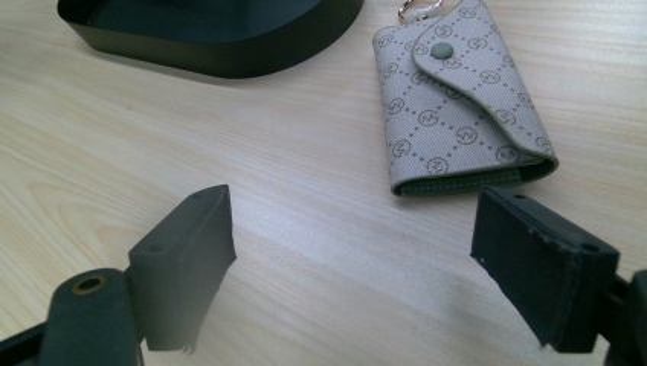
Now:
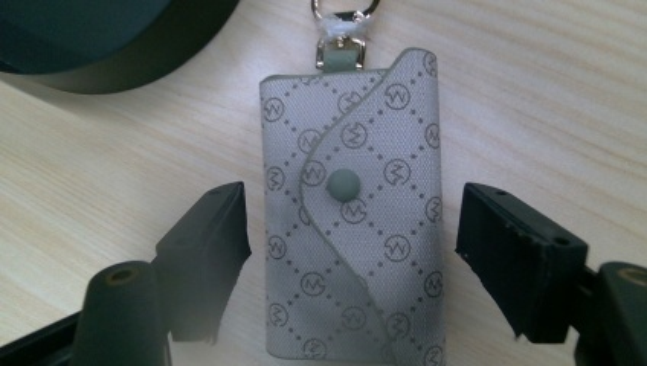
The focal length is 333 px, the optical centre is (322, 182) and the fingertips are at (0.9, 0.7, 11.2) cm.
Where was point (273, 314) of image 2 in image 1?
[397, 150]
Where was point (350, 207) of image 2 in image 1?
[449, 61]
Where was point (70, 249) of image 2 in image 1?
[224, 165]
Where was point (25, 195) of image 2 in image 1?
[194, 137]
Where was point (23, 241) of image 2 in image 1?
[186, 165]
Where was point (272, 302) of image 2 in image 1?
[397, 141]
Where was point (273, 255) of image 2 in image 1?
[394, 112]
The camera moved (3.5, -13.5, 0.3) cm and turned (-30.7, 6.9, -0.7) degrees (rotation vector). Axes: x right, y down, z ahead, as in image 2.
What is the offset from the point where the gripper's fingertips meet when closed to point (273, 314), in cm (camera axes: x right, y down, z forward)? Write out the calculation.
Same point in image 1: (397, 150)
Lens distortion: small
Corrected for the turn = (397, 150) rotated by (30.7, -6.9, 0.7) degrees = (369, -57)
Shift in y = -57 - 314 = -371 px
Pixels from centre = -57 - 182 = -239 px
Depth = (focal length × move down - pixels from centre × move ahead) / shift = (333 × (-13.5) - (-239) × 0.3) / (-371) = (-4495.5 - (-71.7)) / (-371) = -4423.8 / (-371) = 11.9 cm
Right of the camera = (x - centre x) × depth / focal length = (273 - 322) × 11.9 / 333 = -1.8 cm
Down from the camera = (y - centre y) × depth / focal length = (314 - 182) × 11.9 / 333 = 4.7 cm
Offset = (right, down, depth) - fingertips = (-1.8, 4.7, 11.9) - (0.9, 0.7, 11.2) = (-2.7, 4.0, 0.7) cm
Would closing now pinch that exact spot? no
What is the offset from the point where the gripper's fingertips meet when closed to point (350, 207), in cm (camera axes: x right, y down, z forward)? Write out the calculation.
Same point in image 1: (449, 61)
Lens distortion: small
Corrected for the turn = (449, 61) rotated by (30.7, -6.9, 0.7) degrees = (454, -206)
Shift in y = -206 - 207 = -413 px
Pixels from centre = -206 - 182 = -388 px
Depth = (focal length × move down - pixels from centre × move ahead) / shift = (333 × (-13.5) - (-388) × 0.3) / (-413) = (-4495.5 - (-116.4)) / (-413) = -4379.1 / (-413) = 10.6 cm
Right of the camera = (x - centre x) × depth / focal length = (350 - 322) × 10.6 / 333 = 0.9 cm
Down from the camera = (y - centre y) × depth / focal length = (207 - 182) × 10.6 / 333 = 0.8 cm
Offset = (right, down, depth) - fingertips = (0.9, 0.8, 10.6) - (0.9, 0.7, 11.2) = (0.0, 0.1, -0.6) cm
Would closing now pinch that exact spot? yes
